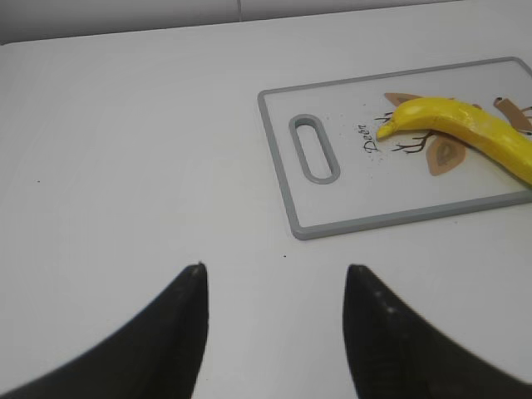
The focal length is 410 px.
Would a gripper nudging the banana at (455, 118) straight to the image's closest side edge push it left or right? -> right
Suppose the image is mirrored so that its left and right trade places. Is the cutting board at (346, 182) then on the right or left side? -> left
